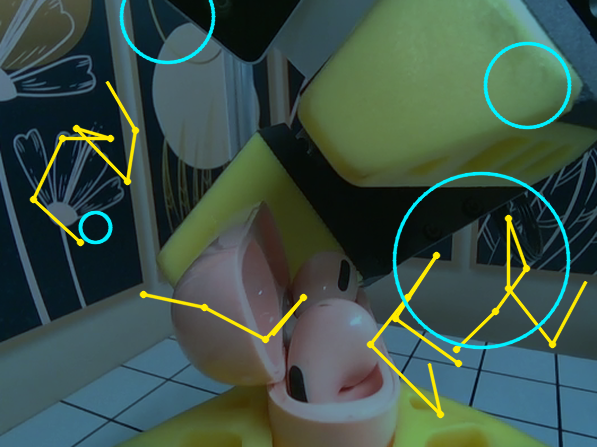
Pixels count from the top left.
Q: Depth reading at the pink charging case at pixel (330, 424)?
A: 6.1 cm
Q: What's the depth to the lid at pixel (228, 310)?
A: 6.3 cm
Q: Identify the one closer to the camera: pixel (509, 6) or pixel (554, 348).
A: Pixel (509, 6)
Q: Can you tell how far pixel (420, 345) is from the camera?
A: 69.8 cm
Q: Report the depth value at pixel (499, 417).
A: 51.6 cm
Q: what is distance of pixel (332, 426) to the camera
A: 6.1 cm
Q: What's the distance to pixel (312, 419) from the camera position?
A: 6.1 cm
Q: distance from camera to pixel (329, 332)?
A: 7.1 cm
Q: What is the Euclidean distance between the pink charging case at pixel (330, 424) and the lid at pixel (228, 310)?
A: 2.1 cm
